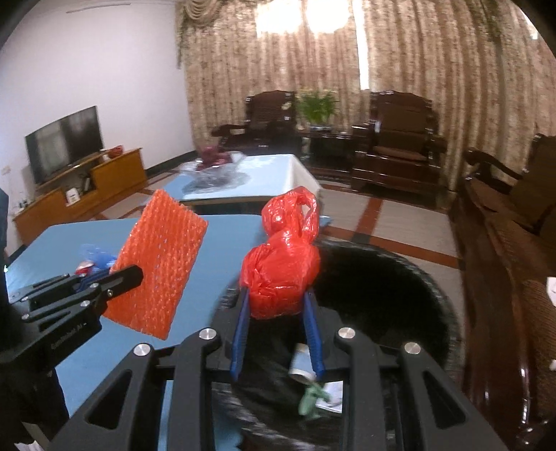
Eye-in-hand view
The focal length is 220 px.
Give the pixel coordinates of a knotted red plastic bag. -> (281, 274)
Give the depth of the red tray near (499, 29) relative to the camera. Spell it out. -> Not in view.
